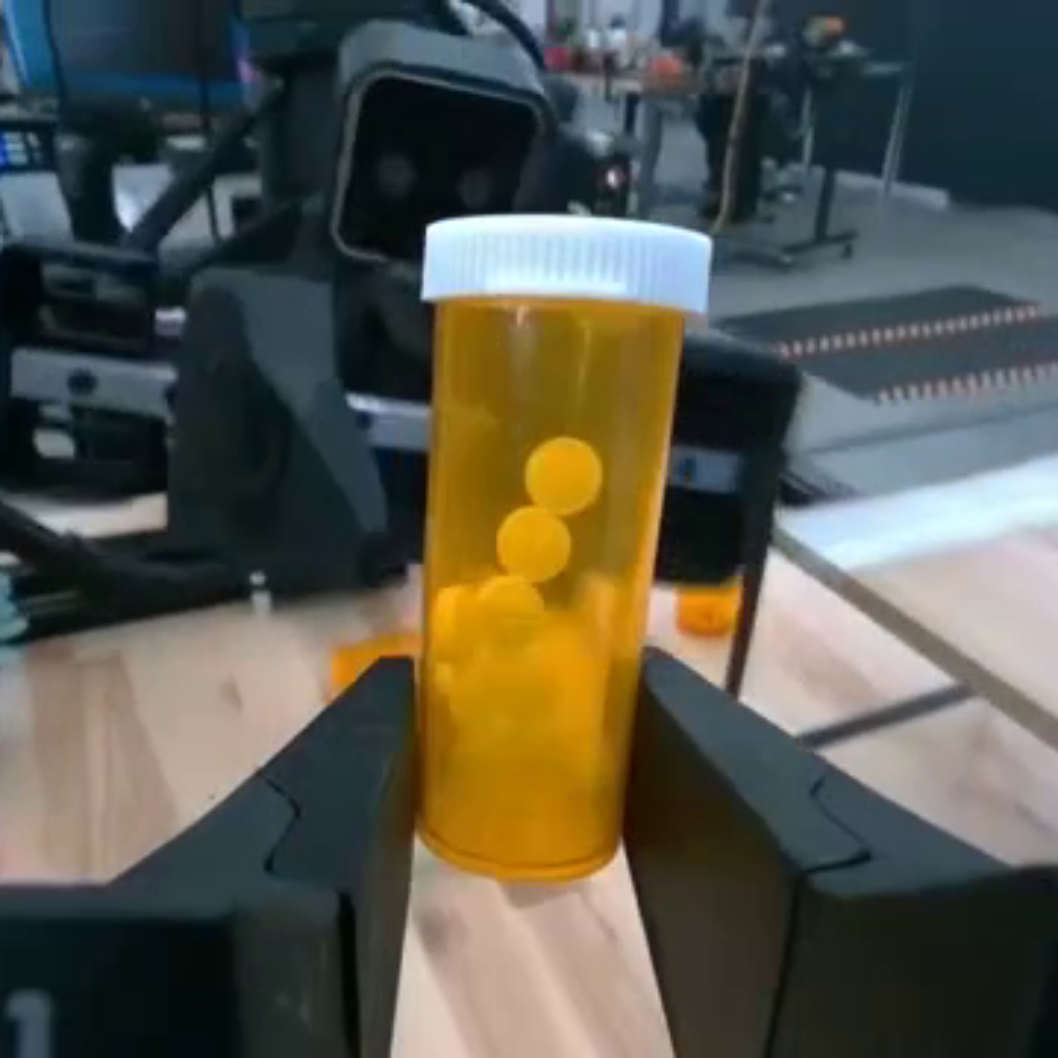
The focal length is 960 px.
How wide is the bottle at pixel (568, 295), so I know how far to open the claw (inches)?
Looks like 0.9 inches.
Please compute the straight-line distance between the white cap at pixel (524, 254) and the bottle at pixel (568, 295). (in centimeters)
Roughly 0.5 centimeters.
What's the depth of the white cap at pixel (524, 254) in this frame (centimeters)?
It's about 8.4 centimeters away.
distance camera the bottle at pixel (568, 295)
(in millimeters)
The depth is 84 millimeters.
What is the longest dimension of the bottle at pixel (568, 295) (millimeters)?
63 millimeters.
